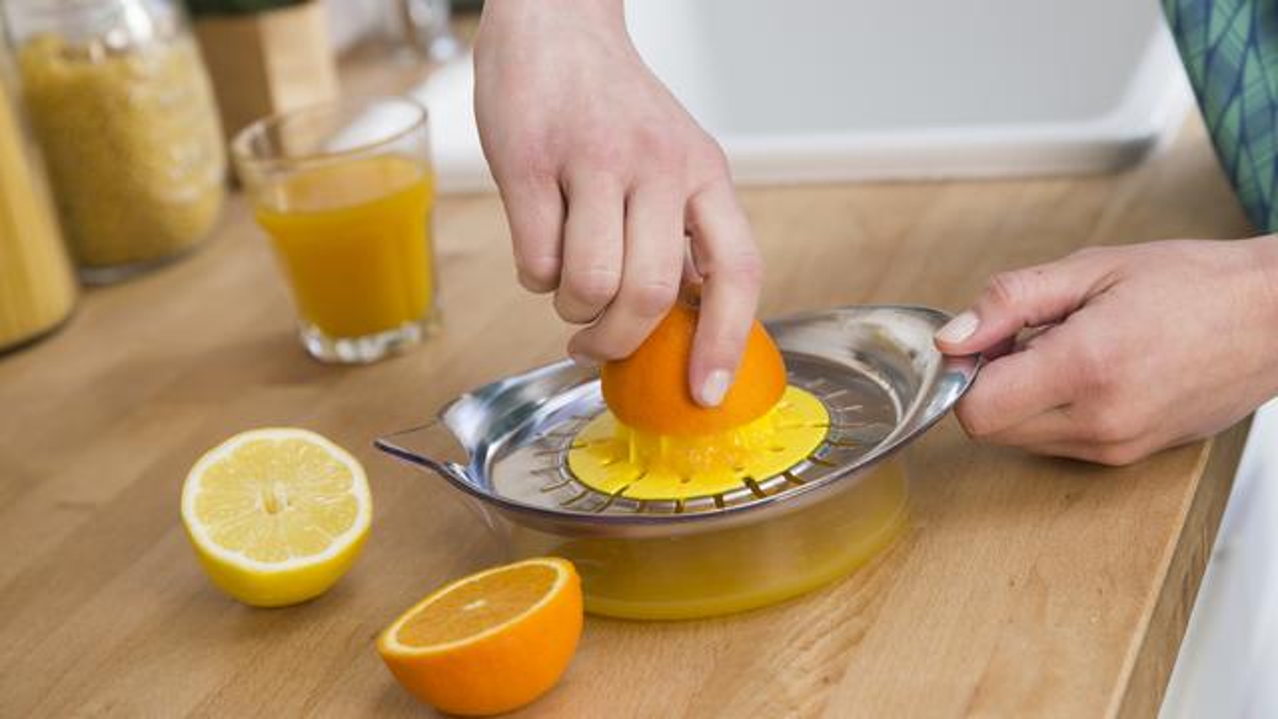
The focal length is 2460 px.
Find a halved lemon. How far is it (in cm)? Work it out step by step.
Pixel: (276, 514)
Opposite edges: (184, 524), (372, 504)
Size in pixels = √((372 - 184)² + (524 - 504)²) = 189 px
Actual size ≈ 6.1 cm
Depth = focal length × actual size / size in pixels = 2460 × 6.1 / 189 = 79.4 cm
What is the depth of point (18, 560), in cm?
85.7
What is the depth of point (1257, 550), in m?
0.93
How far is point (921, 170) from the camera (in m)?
1.08
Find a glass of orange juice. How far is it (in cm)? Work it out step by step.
Pixel: (348, 220)
Opposite edges: (322, 104), (380, 358)
Size in pixels = √((380 - 322)² + (358 - 104)²) = 261 px
Actual size ≈ 10.1 cm
Depth = focal length × actual size / size in pixels = 2460 × 10.1 / 261 = 95.2 cm
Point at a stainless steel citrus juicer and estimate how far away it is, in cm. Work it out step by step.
Pixel: (731, 522)
Opposite edges: (384, 450), (965, 390)
Size in pixels = √((965 - 384)² + (450 - 390)²) = 584 px
Actual size ≈ 18.7 cm
Depth = focal length × actual size / size in pixels = 2460 × 18.7 / 584 = 78.8 cm
